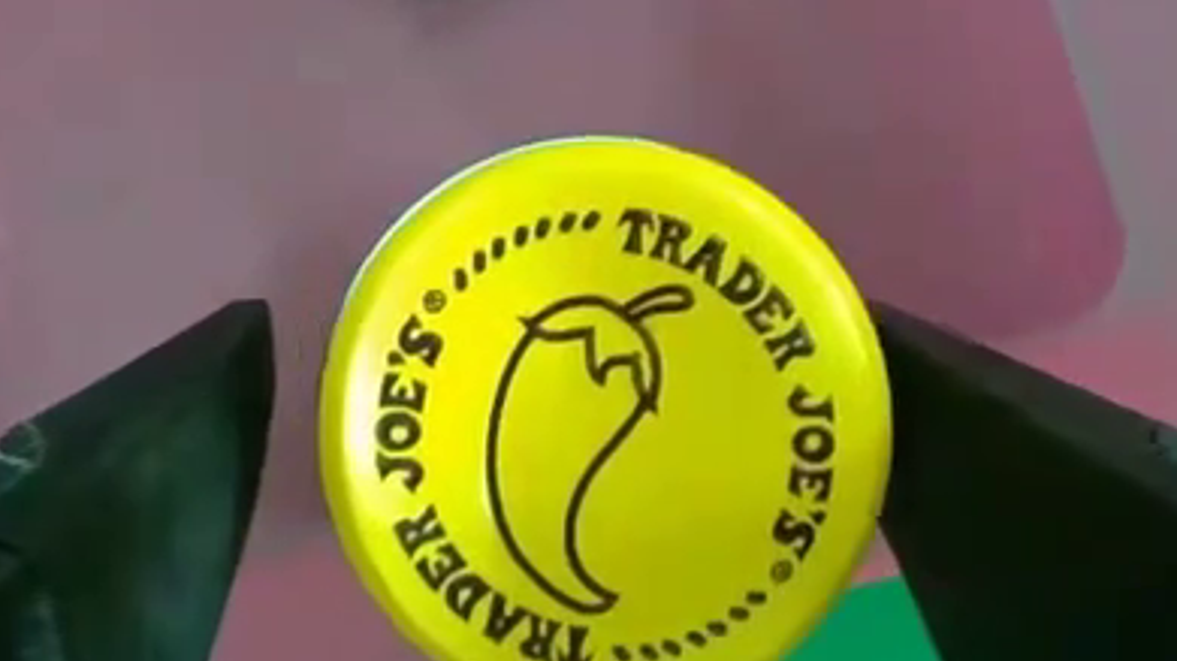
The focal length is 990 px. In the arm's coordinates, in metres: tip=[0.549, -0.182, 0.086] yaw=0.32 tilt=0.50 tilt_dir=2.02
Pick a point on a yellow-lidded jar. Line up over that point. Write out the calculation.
Yellow-lidded jar: at (602, 424)
Spot straight below the gripper: (578, 353)
Offset right in the picture ≈ 0.002 m
Offset up in the picture ≈ -0.005 m
Picture right, in the arm's axes = (cos(yaw), sin(yaw)) = (cos(0.32), sin(0.32)) = (0.949, 0.315)
Picture up, in the arm's axes = (-sin(yaw), cos(yaw)) = (-0.315, 0.949)
Move = offset right × picture right + offset up × picture up = 0.002 × (0.949, 0.315) + (-0.005) × (-0.315, 0.949) = (0.003, -0.004) m
Target = tip + move = (0.549, -0.182) + (0.003, -0.004) = (0.552, -0.186) m
Distance to move = √(0.003² + (-0.004)²) = 0.005 m
Already lined up (within 0.02 m)? 0.005 < 0.02, so yes
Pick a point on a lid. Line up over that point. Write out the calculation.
Lid: at (399, 399)
Spot straight below the gripper: (578, 353)
Offset right in the picture ≈ -0.015 m
Offset up in the picture ≈ -0.003 m
Picture right, in the arm's axes = (cos(yaw), sin(yaw)) = (cos(0.32), sin(0.32)) = (0.949, 0.315)
Picture up, in the arm's axes = (-sin(yaw), cos(yaw)) = (-0.315, 0.949)
Move = offset right × picture right + offset up × picture up = -0.015 × (0.949, 0.315) + (-0.003) × (-0.315, 0.949) = (-0.013, -0.008) m
Target = tip + move = (0.549, -0.182) + (-0.013, -0.008) = (0.536, -0.190) m
Distance to move = √((-0.013)² + (-0.008)²) = 0.015 m
Already lined up (within 0.02 m)? 0.015 < 0.02, so yes
